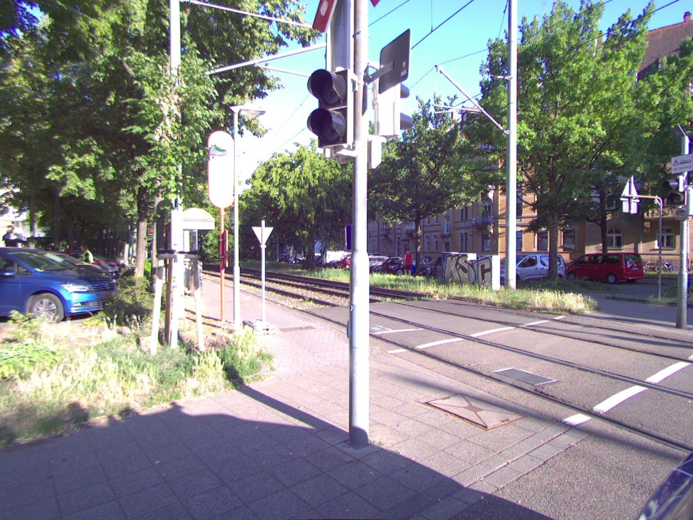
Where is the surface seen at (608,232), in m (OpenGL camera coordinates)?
(24.78, 2.50, -40.92)

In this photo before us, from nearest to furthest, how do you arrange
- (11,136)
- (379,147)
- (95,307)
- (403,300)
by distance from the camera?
(379,147) → (95,307) → (403,300) → (11,136)

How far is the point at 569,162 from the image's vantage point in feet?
63.4

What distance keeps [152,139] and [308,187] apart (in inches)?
1183

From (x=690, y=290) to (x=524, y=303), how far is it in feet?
26.6

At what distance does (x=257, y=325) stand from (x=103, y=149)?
10.4 metres

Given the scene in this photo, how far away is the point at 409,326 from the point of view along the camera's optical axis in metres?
8.84

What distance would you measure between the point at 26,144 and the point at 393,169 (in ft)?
69.2

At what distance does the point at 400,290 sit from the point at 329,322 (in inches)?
317

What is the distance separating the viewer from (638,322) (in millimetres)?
9087

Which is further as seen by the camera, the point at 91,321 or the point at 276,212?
the point at 276,212

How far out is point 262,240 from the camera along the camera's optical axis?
27.4ft

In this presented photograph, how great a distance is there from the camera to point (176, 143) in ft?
19.0

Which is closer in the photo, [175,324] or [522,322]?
[175,324]

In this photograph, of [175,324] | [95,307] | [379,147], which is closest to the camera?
[379,147]

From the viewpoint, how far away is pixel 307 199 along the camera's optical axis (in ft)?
96.9

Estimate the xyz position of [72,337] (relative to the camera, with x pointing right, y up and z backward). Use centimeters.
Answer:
(-424, -115, -660)

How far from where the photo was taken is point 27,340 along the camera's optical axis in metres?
5.79

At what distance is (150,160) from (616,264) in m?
28.9

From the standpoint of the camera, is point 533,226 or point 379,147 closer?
point 379,147

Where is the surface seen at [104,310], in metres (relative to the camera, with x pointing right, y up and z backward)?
(-4.94, -0.98, -8.73)

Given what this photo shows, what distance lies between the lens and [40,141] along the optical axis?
13.4 m

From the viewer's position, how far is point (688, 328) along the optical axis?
8.61 m
